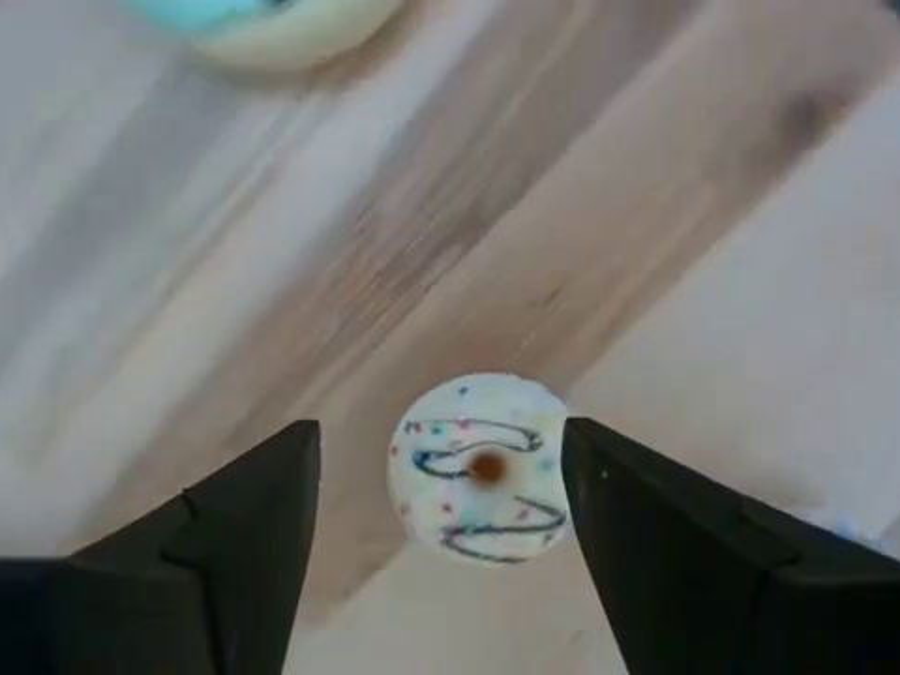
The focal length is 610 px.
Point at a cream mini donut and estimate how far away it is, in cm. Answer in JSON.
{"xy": [480, 492], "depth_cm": 14.4}
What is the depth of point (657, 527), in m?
0.075
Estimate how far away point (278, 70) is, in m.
0.144
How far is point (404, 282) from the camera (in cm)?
15.2
